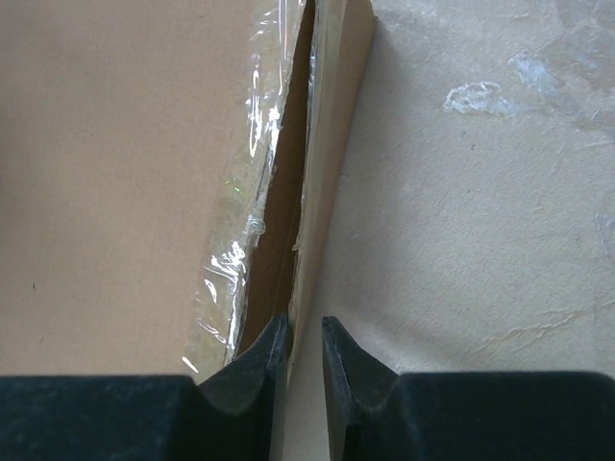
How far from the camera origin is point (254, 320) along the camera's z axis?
15.3cm

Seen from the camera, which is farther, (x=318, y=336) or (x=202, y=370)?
(x=318, y=336)

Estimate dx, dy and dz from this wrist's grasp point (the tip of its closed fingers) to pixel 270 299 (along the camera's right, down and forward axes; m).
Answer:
(-0.014, -0.002, 0.012)

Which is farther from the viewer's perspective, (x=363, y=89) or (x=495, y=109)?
(x=363, y=89)

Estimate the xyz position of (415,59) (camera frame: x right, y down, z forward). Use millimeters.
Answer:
(46, -74, 179)

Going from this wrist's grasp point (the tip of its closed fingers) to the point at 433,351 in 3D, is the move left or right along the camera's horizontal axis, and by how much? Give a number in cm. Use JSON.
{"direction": "right", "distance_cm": 5.4}

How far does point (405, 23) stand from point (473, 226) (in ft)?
0.304

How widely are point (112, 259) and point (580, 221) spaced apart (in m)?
0.183

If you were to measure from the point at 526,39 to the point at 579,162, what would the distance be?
0.172ft

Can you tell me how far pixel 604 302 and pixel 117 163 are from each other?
0.638ft

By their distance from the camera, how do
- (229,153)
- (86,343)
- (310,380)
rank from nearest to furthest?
(229,153), (86,343), (310,380)

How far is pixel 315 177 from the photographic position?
165 millimetres

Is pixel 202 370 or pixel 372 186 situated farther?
pixel 372 186

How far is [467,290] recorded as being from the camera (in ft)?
0.560

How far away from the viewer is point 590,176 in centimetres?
15.2

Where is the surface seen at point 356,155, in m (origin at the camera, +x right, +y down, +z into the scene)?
(0.022, -0.034, 0.190)

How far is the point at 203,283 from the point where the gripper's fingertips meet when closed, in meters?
0.040

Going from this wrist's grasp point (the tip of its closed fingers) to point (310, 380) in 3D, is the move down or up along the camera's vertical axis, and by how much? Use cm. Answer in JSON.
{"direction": "down", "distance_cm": 4.5}

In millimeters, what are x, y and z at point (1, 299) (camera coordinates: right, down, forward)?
(-149, 33, 202)

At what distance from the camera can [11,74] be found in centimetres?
19.6

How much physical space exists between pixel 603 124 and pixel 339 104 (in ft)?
0.325

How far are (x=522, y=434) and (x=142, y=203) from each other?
0.158 meters

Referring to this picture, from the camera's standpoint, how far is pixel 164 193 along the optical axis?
160 millimetres

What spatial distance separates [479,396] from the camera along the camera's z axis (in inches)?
1.31

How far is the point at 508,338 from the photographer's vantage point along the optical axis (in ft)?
0.539

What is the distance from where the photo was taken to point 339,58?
0.530ft

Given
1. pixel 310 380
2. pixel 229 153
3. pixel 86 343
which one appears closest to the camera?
pixel 229 153
